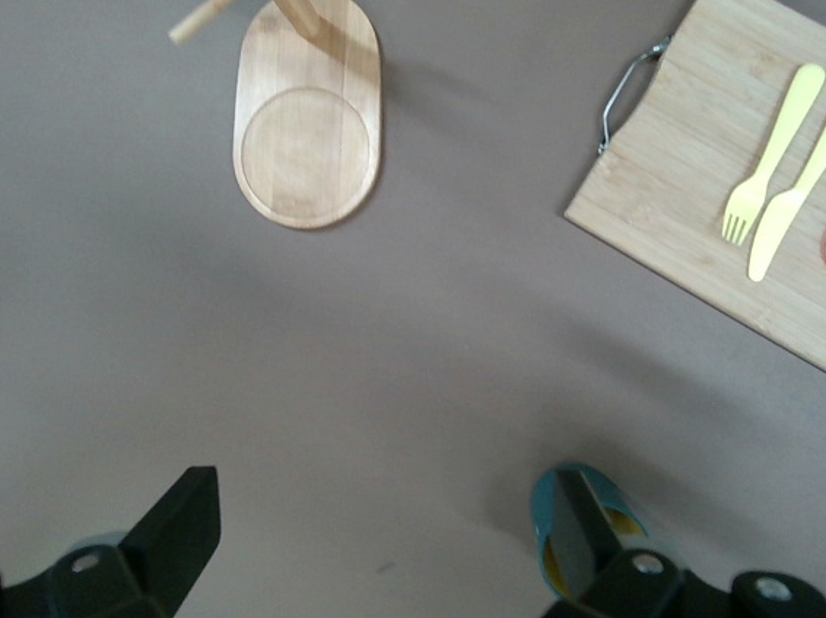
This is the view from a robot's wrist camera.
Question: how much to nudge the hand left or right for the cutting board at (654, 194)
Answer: Right 208 mm.

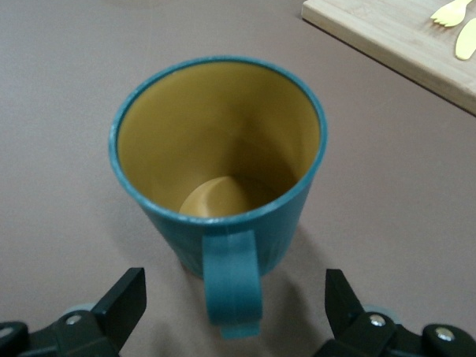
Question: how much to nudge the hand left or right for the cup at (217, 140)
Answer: Left 12 mm.

